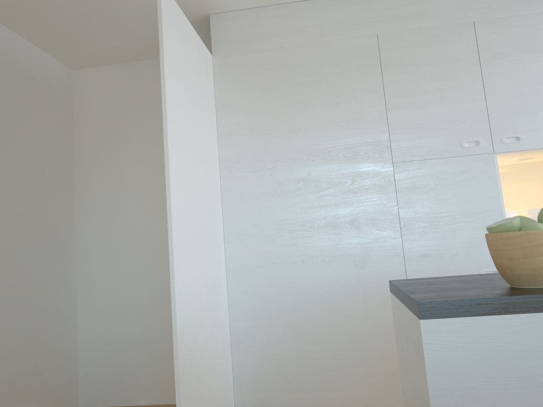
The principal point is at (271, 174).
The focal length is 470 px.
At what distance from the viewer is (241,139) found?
3.07 metres

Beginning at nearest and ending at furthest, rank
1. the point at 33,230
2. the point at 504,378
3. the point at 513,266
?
the point at 504,378 < the point at 513,266 < the point at 33,230

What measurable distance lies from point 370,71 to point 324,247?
1160 millimetres

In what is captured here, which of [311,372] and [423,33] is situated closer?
[311,372]

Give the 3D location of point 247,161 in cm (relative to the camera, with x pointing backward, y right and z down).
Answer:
(-304, -16, -8)

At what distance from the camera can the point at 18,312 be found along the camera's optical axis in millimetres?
3018

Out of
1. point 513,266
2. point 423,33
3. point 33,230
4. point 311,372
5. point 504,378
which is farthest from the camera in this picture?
point 33,230

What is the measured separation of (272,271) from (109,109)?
6.59 feet

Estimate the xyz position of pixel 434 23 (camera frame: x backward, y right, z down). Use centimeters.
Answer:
(-300, 104, -96)

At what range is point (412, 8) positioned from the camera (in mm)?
3033

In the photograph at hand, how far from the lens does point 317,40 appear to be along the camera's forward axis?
3090 millimetres

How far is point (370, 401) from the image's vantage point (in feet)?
9.00

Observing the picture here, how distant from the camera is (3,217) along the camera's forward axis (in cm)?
297

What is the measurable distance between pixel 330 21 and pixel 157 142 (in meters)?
1.66

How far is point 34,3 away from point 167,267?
2.04m

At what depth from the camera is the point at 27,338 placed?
308cm

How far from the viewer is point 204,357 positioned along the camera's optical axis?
2.34m

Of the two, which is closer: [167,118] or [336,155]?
[167,118]

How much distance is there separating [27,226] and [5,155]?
1.65ft

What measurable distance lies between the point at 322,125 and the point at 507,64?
47.2 inches

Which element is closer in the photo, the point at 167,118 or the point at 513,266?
the point at 513,266

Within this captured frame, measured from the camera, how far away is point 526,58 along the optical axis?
290cm

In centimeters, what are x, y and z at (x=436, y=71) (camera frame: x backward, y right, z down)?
(-296, 104, -64)
